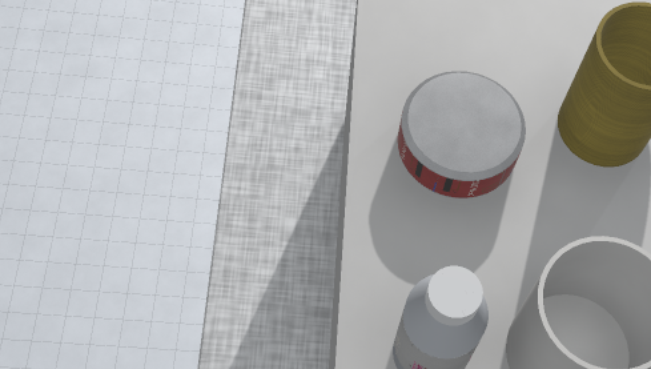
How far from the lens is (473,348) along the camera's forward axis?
574 mm

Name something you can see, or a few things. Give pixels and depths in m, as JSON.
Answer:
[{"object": "can", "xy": [461, 133], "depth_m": 0.673}, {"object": "mug", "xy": [617, 104], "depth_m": 0.638}, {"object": "bottle", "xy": [439, 328], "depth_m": 0.553}]

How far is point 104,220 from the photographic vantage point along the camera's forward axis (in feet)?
6.432

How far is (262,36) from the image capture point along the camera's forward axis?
1035 millimetres

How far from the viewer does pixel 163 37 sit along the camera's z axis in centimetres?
214.9

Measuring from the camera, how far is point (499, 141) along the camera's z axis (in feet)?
2.203

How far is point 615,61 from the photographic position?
70.0 centimetres

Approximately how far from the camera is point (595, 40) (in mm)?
630

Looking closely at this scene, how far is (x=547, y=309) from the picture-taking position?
0.652m
